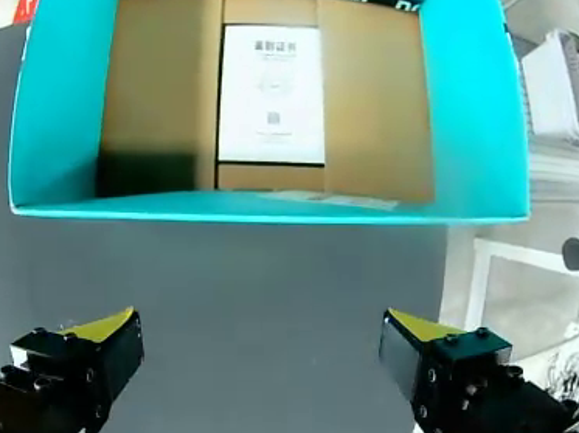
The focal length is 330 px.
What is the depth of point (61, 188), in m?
0.262
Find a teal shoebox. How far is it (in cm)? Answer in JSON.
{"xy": [59, 69], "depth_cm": 24.0}
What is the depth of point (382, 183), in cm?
34.7
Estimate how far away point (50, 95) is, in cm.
23.3
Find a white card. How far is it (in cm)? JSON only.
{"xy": [272, 95], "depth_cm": 34.7}
